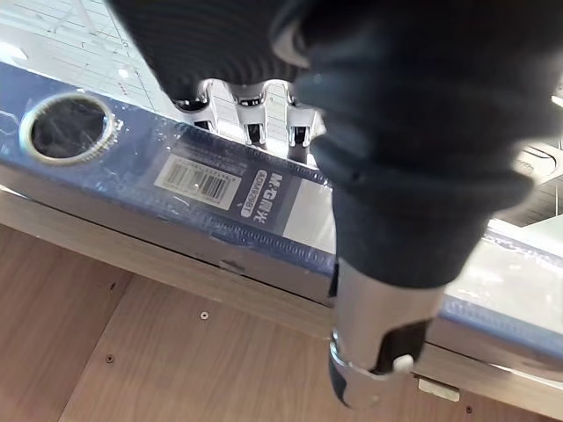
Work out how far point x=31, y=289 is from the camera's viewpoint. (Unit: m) Roughly 0.27 m.
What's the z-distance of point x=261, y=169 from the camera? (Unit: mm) Looks like 120 mm.
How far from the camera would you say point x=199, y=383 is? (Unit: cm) Around 34 cm.
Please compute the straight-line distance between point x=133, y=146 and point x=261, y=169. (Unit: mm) It's about 56 mm.
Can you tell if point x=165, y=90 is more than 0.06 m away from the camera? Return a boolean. true
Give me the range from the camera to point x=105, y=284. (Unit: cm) About 35 cm.
